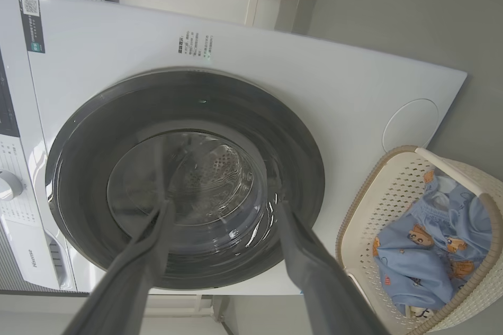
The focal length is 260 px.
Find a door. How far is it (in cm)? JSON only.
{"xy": [81, 150], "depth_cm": 37.9}
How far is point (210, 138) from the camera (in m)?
0.453
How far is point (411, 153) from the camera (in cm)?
40.5
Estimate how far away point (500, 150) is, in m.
0.372
